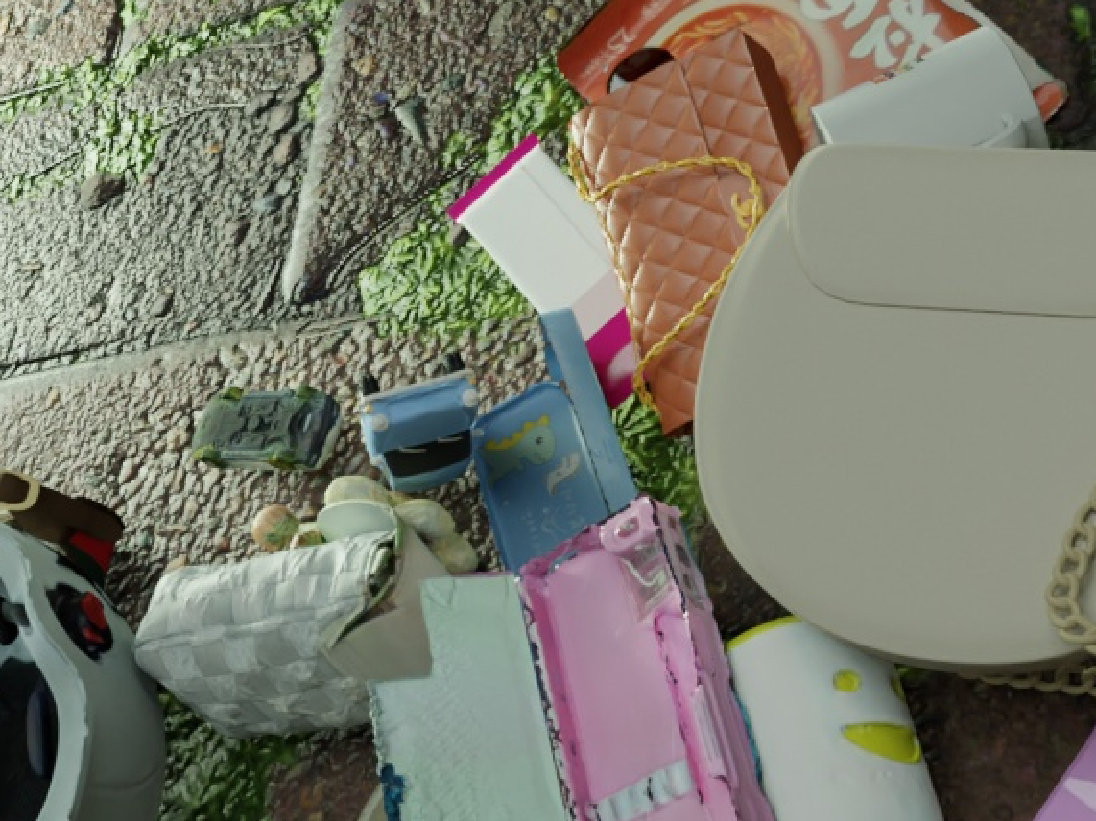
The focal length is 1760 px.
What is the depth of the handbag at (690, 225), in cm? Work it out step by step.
Endpoints: (589, 100), (682, 431)
Physical span ~ 17.0 cm
Span in pixels = sqrt((682 - 589)**2 + (431 - 100)**2) = 344 px
Depth = focal length * physical span / span in pixels = 1760 * 17.0 / 344 = 87.0 cm
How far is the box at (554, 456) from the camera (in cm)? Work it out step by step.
Endpoints: (540, 317), (603, 520)
Physical span ~ 10.7 cm
Span in pixels = sqrt((603 - 540)**2 + (520 - 317)**2) = 213 px
Depth = focal length * physical span / span in pixels = 1760 * 10.7 / 213 = 88.4 cm
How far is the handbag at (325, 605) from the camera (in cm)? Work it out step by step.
Endpoints: (171, 694), (462, 536)
Physical span ~ 17.0 cm
Span in pixels = sqrt((462 - 171)**2 + (694 - 536)**2) = 331 px
Depth = focal length * physical span / span in pixels = 1760 * 17.0 / 331 = 90.4 cm
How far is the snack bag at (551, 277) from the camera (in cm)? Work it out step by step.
Endpoints: (464, 192), (633, 387)
Physical span ~ 14.2 cm
Span in pixels = sqrt((633 - 464)**2 + (387 - 192)**2) = 258 px
Depth = focal length * physical span / span in pixels = 1760 * 14.2 / 258 = 96.9 cm
